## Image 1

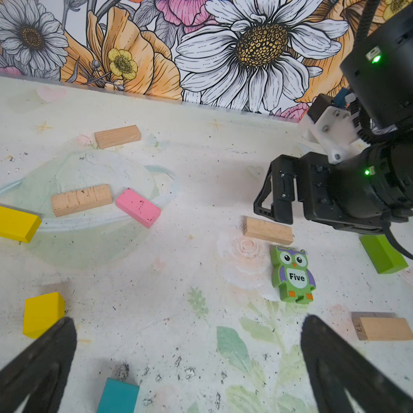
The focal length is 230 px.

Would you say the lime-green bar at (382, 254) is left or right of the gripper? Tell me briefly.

Right, I think.

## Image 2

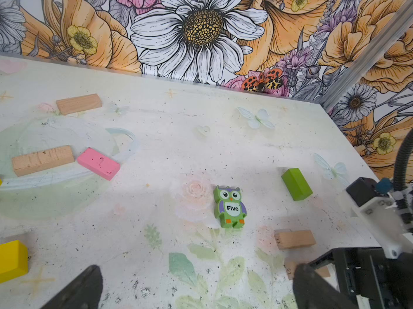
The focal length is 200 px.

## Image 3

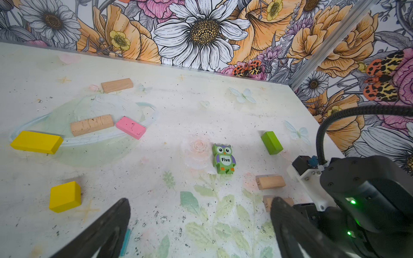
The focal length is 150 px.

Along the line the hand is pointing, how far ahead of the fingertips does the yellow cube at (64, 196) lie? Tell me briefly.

Estimated 9.2cm.

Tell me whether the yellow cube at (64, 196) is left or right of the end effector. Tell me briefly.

Left, that's it.

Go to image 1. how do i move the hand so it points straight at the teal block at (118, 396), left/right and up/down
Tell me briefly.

That's 6.1cm to the left and 14.6cm down.

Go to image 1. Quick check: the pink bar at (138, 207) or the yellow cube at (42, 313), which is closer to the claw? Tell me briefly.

Closest is the yellow cube.

